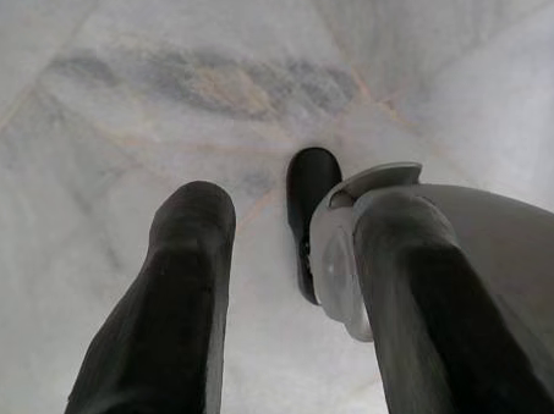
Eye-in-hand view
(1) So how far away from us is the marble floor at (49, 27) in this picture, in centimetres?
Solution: around 59.2 centimetres
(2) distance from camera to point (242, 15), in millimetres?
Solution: around 593 millimetres
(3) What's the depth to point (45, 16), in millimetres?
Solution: around 590 millimetres
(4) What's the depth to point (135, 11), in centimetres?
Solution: around 59.0 centimetres
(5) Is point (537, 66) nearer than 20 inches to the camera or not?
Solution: no
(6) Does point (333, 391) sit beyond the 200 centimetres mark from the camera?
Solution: no
